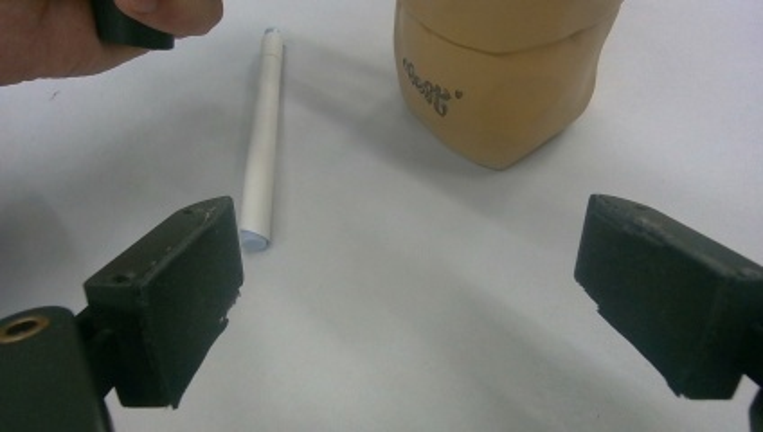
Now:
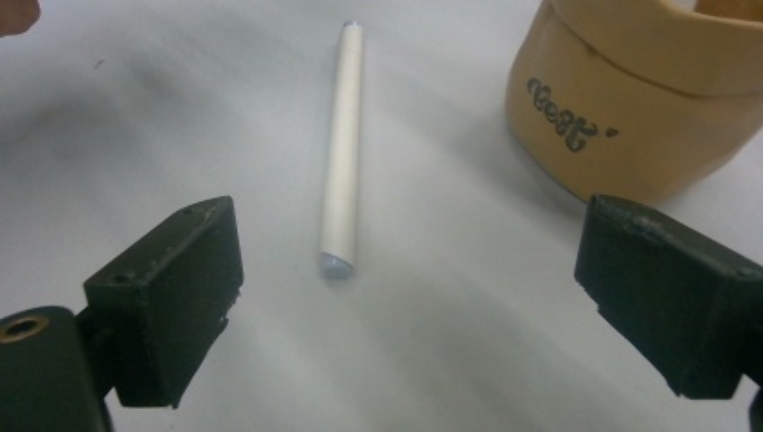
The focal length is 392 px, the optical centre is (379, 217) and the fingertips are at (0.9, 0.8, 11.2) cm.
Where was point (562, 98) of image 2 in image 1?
[421, 71]
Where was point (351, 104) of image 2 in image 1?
[270, 102]
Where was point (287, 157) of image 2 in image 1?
[217, 154]
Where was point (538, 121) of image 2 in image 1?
[416, 94]
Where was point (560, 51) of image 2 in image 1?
[410, 32]
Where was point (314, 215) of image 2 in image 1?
[237, 197]
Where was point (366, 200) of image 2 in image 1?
[283, 181]
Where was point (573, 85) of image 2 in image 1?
[424, 59]
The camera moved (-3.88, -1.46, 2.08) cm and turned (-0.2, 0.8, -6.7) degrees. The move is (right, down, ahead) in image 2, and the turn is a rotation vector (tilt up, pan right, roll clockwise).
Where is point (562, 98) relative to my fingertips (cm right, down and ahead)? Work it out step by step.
Same point in image 1: (421, 71)
Lens distortion: small
With the camera's turn undone = (421, 71) rotated by (0.2, -0.8, 6.7) degrees = (432, 75)
Shift in x = 432 - 562 = -130 px
Pixels from centre = 432 - 379 = 53 px
Depth = (focal length · move right - pixels from centre · move ahead) / shift = (392 · (-3.88) - 53 · 2.08) / (-130) = (-1520.96 - 110.24) / (-130) = -1631.2 / (-130) = 12.5 cm
Right of the camera = (x - centre x) · depth / focal length = (562 - 379) · 12.5 / 392 = 5.8 cm
Down from the camera = (y - centre y) · depth / focal length = (98 - 217) · 12.5 / 392 = -3.8 cm
From the fingertips = (right, down, depth) - fingertips = (5.8, -3.8, 12.5) - (0.9, 0.8, 11.2) = (4.9, -4.6, 1.3) cm
Would closing now pinch that exact spot? no
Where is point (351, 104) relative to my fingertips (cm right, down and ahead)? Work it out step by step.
Same point in image 1: (270, 102)
Lens distortion: small
With the camera's turn undone = (270, 102) rotated by (0.2, -0.8, 6.7) degrees = (278, 88)
Shift in x = 278 - 351 = -73 px
Pixels from centre = 278 - 379 = -101 px
Depth = (focal length · move right - pixels from centre · move ahead) / shift = (392 · (-3.88) - (-101) · 2.08) / (-73) = (-1520.96 - (-210.08)) / (-73) = -1310.88 / (-73) = 18.0 cm
Right of the camera = (x - centre x) · depth / focal length = (351 - 379) · 18.0 / 392 = -1.3 cm
Down from the camera = (y - centre y) · depth / focal length = (104 - 217) · 18.0 / 392 = -5.2 cm
From the fingertips = (right, down, depth) - fingertips = (-1.3, -5.2, 18.0) - (0.9, 0.8, 11.2) = (-2.2, -6.0, 6.8) cm
Would closing now pinch that exact spot? no
